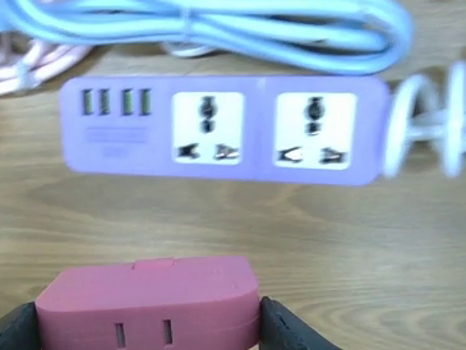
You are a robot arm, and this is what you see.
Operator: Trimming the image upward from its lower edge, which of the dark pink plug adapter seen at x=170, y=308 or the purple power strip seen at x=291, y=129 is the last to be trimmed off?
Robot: the purple power strip
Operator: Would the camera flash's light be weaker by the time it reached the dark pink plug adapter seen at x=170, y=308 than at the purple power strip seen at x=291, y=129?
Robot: no
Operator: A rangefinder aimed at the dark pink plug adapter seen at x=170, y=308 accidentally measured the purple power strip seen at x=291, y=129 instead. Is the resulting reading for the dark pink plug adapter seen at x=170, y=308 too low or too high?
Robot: too high
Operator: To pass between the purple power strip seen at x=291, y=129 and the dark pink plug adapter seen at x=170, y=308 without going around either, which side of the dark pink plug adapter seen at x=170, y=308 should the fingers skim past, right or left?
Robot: right
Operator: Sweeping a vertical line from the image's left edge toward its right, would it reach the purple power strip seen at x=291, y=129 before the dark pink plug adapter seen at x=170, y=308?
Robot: no
